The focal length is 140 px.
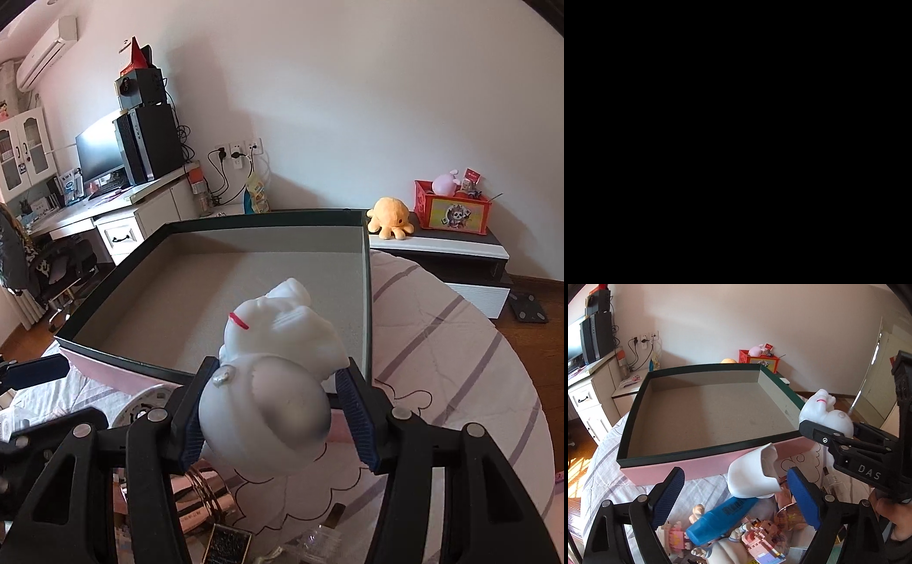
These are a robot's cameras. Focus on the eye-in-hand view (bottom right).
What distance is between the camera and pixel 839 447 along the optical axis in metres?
0.090

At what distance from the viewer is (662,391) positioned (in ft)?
0.958

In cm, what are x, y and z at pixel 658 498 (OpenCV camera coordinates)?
(-4.6, 4.2, 6.5)

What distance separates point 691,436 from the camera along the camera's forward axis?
211mm

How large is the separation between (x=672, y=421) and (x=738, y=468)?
0.502 feet

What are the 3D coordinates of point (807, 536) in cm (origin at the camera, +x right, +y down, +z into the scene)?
(8.0, 12.7, 11.3)

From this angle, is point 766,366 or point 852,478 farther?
point 766,366

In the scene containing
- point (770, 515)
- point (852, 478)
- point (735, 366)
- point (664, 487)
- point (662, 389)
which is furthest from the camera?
point (735, 366)

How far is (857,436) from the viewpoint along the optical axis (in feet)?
0.449

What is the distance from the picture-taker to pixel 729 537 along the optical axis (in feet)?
0.320

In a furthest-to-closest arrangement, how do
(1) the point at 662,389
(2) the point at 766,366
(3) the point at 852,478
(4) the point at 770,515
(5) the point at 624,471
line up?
(2) the point at 766,366 > (1) the point at 662,389 > (3) the point at 852,478 > (4) the point at 770,515 > (5) the point at 624,471

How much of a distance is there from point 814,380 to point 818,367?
0.664 ft

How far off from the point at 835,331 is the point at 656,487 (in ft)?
7.106

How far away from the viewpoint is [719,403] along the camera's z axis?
27.9 centimetres

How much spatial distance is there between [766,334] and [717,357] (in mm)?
523

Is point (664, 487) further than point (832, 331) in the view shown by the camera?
No

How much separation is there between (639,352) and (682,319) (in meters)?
0.448

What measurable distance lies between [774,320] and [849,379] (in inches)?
74.53

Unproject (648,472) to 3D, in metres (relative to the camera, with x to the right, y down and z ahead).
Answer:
(-0.100, 0.053, 0.128)

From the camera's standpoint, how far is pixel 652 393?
0.900 feet

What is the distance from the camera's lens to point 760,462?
0.130 meters

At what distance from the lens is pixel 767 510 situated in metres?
0.146

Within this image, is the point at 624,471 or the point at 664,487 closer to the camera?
the point at 664,487
